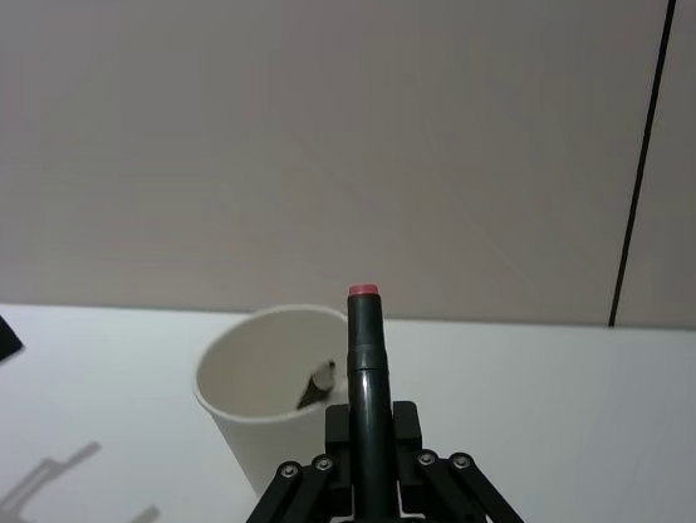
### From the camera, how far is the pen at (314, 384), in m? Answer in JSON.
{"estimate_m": 0.221}

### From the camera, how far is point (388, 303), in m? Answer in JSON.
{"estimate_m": 0.444}

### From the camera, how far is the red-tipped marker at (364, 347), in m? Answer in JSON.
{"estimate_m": 0.163}

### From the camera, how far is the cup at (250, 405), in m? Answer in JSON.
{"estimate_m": 0.284}

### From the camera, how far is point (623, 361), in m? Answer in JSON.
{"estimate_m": 0.373}

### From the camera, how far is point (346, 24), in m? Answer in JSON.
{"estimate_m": 0.326}

